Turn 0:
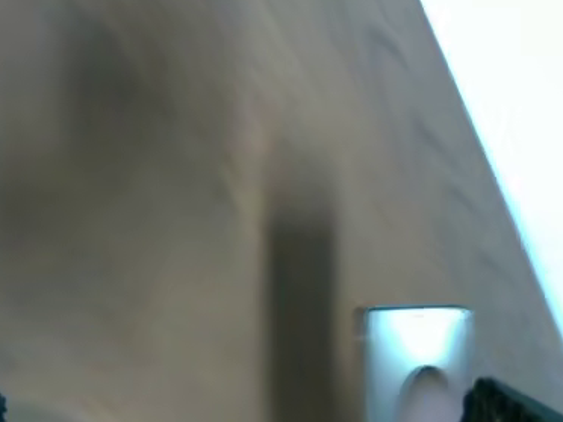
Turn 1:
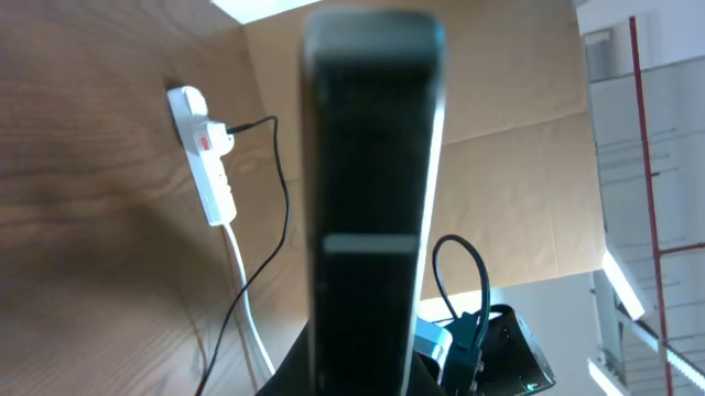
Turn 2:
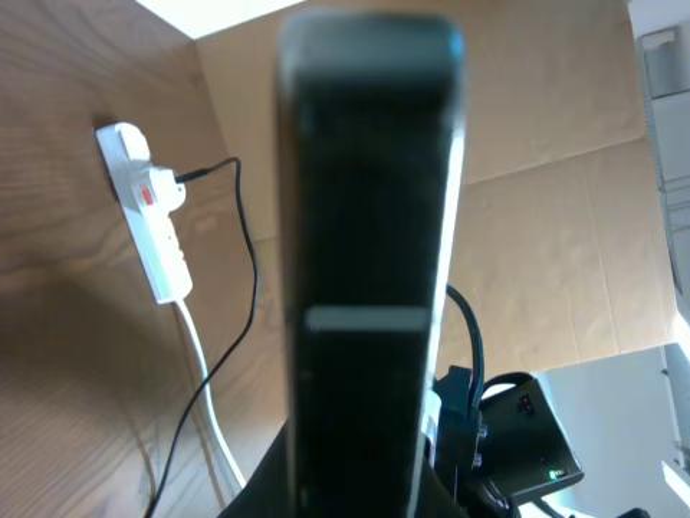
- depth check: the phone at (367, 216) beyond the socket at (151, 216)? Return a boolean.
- False
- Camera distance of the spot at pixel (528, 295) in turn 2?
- 935 mm, roughly.
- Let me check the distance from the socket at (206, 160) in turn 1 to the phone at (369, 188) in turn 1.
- It comes to 536 mm.
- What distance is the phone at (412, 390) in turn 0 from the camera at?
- Around 232 mm.
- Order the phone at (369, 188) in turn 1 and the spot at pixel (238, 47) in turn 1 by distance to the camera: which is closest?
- That's the phone at (369, 188) in turn 1.
